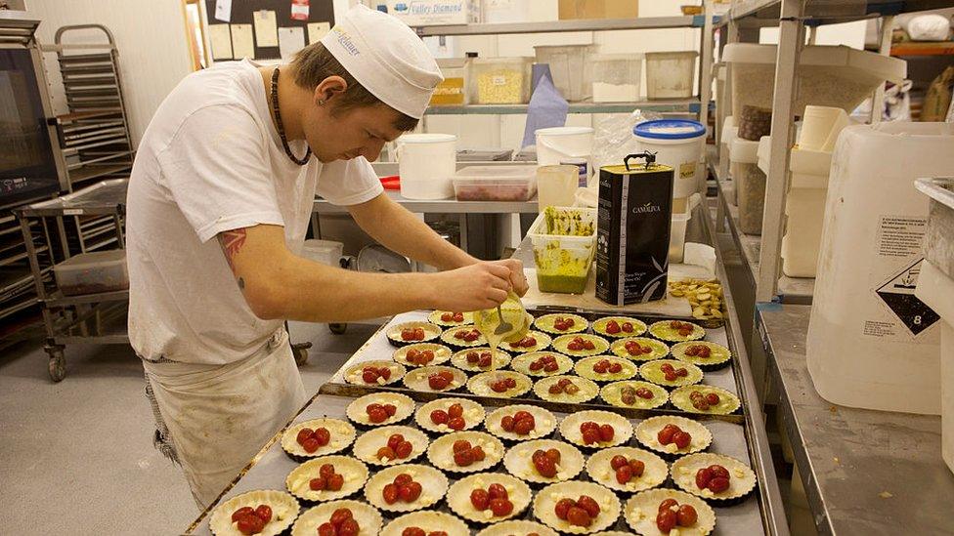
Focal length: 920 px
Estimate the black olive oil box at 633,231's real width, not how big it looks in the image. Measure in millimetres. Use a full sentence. The black olive oil box at 633,231 is approximately 151mm in width.
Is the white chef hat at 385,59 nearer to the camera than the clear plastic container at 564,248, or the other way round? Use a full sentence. Between the white chef hat at 385,59 and the clear plastic container at 564,248, the nearer to the camera turns out to be the white chef hat.
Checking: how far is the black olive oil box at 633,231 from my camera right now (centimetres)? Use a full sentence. Measured from the camera, the black olive oil box at 633,231 is 190.5cm away.
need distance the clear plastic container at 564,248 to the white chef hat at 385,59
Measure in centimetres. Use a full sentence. The real-world distance between the clear plastic container at 564,248 and the white chef hat at 385,59 is approximately 68.6cm.
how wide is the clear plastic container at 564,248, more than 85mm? Yes
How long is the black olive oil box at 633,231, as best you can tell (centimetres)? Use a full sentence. The span of the black olive oil box at 633,231 along its longest direction is 31.5cm.
